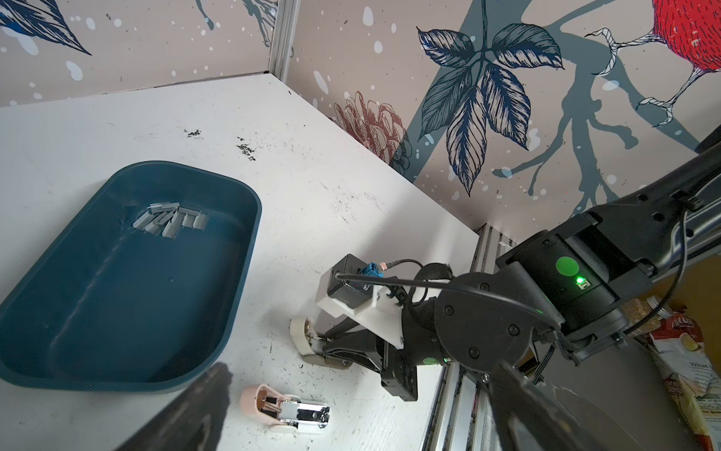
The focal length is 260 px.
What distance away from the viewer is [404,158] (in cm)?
72.5

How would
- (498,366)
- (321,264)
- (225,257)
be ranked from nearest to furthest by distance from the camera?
1. (498,366)
2. (225,257)
3. (321,264)

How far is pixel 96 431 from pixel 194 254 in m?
0.176

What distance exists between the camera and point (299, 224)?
451 millimetres

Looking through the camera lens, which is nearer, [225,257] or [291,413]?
[291,413]

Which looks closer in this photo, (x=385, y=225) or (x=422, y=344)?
(x=422, y=344)

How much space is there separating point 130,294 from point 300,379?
0.209m

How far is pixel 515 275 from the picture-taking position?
17.2 cm

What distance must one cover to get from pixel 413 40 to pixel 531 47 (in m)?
0.228

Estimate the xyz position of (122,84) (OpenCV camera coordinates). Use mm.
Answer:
(-452, -250, 497)

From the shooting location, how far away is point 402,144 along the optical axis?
709 millimetres

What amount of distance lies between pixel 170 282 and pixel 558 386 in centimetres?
60.9

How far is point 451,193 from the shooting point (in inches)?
27.98

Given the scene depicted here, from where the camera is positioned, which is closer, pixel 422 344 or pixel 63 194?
pixel 422 344

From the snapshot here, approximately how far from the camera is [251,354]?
1.002ft

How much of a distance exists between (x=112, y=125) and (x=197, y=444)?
533 mm

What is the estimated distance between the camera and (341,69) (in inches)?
27.19

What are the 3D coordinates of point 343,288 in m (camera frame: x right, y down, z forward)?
(-0.014, 0.047, 0.217)

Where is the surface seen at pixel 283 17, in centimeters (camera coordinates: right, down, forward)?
(-20.3, -51.1, 68.7)

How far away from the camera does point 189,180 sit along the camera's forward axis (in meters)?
0.358

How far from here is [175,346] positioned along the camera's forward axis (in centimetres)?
28.0

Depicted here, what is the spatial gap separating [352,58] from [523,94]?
15.69 inches

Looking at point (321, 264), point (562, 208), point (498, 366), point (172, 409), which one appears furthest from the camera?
point (562, 208)
